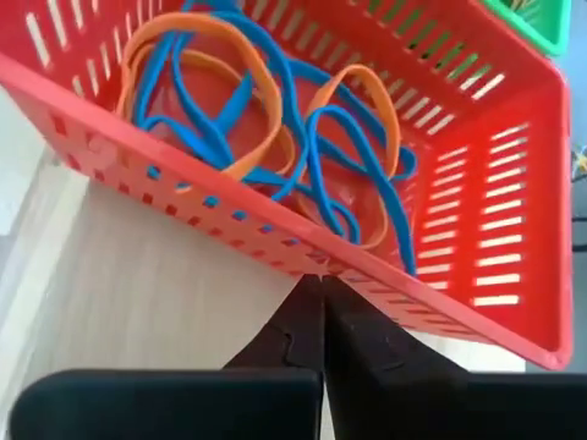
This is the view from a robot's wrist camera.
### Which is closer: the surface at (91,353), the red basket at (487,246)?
the surface at (91,353)

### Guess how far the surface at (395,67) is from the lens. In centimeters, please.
32.1 cm

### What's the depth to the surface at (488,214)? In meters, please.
0.289 m

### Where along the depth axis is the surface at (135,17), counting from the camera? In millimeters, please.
267 mm

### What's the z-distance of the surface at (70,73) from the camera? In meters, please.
0.216 m

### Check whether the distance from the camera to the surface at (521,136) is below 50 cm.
yes

